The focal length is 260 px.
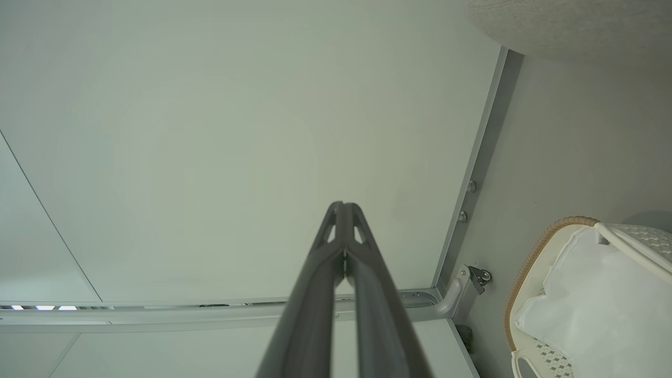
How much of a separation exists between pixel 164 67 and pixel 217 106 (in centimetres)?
12.3

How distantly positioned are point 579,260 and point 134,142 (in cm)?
88.9

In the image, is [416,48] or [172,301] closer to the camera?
[416,48]

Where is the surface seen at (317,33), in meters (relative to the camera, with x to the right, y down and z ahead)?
(-0.037, -0.318, 0.521)

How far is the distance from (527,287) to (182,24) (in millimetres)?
800

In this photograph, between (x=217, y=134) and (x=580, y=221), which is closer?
(x=580, y=221)

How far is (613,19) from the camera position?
0.502 ft

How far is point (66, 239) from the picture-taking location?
2.255 feet

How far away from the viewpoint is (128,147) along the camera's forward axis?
58.8 cm

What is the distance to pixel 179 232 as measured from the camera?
2.353 ft

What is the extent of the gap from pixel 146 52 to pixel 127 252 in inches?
21.97

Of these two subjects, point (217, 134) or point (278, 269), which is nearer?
point (217, 134)

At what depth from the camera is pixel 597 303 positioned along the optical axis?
37.7 cm

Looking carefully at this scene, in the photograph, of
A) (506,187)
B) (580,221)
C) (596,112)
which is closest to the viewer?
(580,221)

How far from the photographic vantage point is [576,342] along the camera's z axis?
0.404 meters

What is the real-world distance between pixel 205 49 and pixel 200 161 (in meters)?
0.253

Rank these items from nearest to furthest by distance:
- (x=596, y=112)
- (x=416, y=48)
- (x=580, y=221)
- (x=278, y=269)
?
(x=580, y=221)
(x=596, y=112)
(x=416, y=48)
(x=278, y=269)

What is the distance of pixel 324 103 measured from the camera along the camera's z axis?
1.930 ft

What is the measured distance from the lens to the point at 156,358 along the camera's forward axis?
687 mm

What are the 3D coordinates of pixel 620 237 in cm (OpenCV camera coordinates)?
(32.0, 5.3, 27.5)

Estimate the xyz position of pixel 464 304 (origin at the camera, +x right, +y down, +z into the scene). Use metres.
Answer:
(0.426, 0.382, 0.844)

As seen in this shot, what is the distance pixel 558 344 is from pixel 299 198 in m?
0.605

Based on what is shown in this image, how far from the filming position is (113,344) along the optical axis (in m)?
0.708
